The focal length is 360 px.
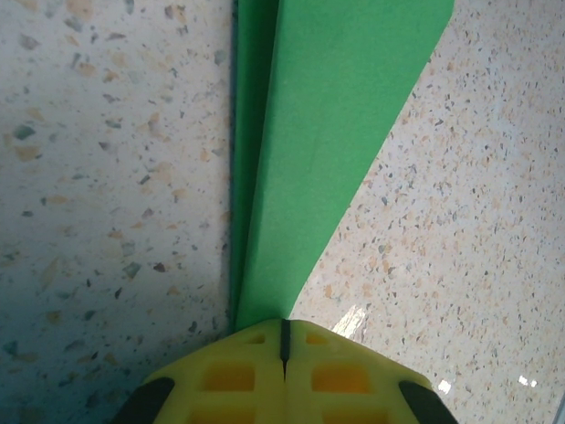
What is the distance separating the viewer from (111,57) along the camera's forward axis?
6.8 centimetres

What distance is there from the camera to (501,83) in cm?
15.9

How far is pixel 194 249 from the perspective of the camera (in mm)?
81

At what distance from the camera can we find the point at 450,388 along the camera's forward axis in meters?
0.15

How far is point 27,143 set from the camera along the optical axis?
0.06m

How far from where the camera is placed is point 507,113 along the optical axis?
0.542 feet

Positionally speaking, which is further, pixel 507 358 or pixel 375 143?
pixel 507 358

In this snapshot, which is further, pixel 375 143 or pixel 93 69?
pixel 375 143

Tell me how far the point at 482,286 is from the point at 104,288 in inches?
6.18

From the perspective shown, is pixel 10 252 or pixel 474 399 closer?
pixel 10 252

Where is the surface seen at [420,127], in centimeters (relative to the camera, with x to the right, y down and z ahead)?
(4.9, -3.0, 12.6)

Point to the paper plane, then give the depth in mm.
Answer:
[326, 129], 92 mm

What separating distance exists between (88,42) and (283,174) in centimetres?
4.9

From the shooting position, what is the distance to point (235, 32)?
83 mm

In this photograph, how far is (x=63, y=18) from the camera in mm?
63

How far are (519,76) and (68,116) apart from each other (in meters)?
0.19

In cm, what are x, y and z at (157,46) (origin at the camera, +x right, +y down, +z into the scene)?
(-2.6, -3.4, 7.3)

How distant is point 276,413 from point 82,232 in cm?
4.8
